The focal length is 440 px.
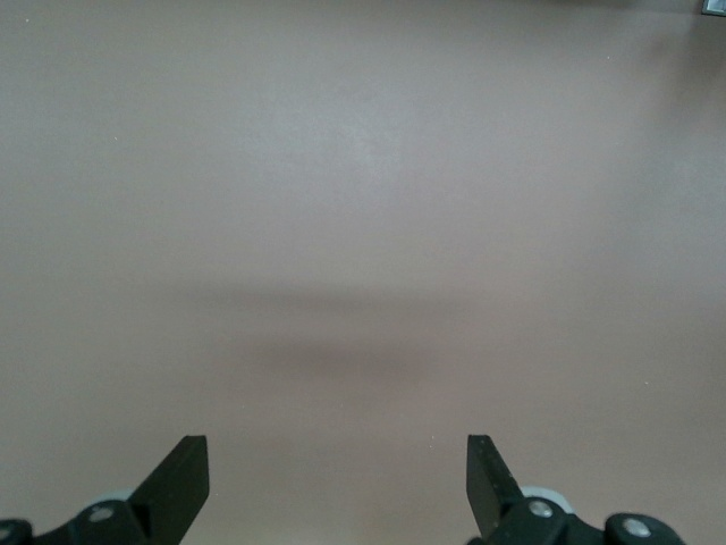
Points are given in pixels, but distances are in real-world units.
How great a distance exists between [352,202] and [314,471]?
41.0 cm

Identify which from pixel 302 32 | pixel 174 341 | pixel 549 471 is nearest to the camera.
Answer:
pixel 302 32

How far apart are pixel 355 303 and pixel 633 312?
41.6 cm

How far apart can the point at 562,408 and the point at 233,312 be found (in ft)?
1.69

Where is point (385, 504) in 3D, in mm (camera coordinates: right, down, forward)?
(29, 356, 685)

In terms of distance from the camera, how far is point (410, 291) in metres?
0.63

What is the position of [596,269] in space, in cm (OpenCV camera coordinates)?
(33.6, -1.1, 64.1)

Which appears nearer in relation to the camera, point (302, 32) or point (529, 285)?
point (302, 32)

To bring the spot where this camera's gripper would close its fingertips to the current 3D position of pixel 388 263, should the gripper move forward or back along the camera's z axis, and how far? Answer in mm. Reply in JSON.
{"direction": "forward", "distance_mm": 462}

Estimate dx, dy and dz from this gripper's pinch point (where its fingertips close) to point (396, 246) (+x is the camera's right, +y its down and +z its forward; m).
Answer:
(0.053, -0.105, 0.458)

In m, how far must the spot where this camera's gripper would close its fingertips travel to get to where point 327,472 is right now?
0.56

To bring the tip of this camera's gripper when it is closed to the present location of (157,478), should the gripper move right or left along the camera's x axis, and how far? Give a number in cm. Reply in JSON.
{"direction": "left", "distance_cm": 4.7}

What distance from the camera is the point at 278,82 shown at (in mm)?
579

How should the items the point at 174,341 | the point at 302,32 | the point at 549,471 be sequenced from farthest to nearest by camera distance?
the point at 549,471, the point at 174,341, the point at 302,32

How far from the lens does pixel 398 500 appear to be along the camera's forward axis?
0.69 meters

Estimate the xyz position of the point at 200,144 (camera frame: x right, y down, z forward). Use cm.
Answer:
(-22.3, -17.8, 58.8)

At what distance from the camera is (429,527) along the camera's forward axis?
0.69 meters

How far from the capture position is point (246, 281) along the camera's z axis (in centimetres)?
62.1

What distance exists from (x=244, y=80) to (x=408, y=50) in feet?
0.72

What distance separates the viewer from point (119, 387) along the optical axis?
0.64m

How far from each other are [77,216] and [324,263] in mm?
344

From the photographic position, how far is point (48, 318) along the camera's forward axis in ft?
2.02

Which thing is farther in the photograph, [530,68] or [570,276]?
[570,276]

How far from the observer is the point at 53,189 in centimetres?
58.9

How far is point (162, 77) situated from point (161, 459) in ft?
1.78

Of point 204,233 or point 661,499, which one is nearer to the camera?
point 204,233

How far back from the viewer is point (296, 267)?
2.038 feet
